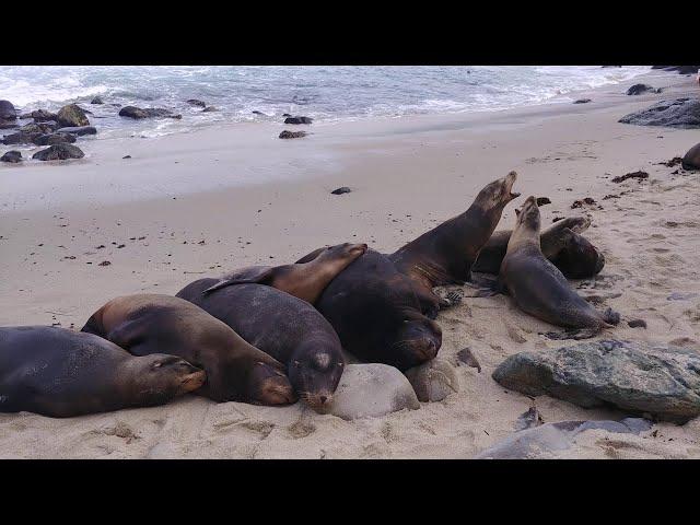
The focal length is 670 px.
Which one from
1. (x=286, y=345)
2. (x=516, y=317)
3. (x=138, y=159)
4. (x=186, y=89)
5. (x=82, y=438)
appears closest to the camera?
(x=82, y=438)

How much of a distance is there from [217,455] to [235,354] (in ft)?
3.01

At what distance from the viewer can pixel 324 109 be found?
58.6 feet

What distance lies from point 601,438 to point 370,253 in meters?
2.70

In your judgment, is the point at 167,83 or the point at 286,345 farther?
the point at 167,83

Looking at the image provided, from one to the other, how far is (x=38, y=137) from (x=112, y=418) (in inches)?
445

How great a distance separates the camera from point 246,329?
4625 mm

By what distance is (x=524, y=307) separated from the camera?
17.9 ft

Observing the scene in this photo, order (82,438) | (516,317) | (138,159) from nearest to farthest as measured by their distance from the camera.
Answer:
(82,438), (516,317), (138,159)

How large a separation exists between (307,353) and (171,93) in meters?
18.4

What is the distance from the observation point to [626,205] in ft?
26.2

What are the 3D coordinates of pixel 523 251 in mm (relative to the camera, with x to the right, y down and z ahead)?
(1551, -103, 5977)

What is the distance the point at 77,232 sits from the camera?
24.9ft

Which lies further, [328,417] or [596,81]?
[596,81]

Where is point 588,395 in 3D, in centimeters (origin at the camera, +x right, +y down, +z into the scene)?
(137, 76, 383)

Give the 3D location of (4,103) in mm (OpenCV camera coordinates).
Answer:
(-8808, -4062, 17047)

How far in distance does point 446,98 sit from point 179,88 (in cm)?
863

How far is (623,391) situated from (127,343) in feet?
10.1

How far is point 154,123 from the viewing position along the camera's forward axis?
16000 millimetres

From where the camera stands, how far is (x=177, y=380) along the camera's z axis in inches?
160

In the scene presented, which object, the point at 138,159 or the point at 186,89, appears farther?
the point at 186,89

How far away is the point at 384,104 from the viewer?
1867 centimetres

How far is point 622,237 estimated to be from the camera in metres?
6.87
